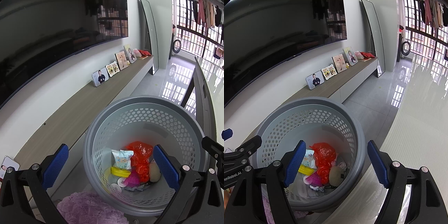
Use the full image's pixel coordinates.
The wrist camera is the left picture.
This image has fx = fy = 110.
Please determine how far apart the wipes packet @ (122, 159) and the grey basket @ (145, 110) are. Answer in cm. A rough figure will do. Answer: 18 cm
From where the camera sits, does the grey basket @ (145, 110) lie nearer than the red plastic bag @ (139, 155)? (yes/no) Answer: yes
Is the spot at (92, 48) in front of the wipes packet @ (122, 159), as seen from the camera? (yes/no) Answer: no
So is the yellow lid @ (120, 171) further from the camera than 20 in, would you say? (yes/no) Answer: no
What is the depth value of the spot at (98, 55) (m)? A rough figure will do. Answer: 0.87 m
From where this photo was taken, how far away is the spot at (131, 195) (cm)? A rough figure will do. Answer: 29 cm
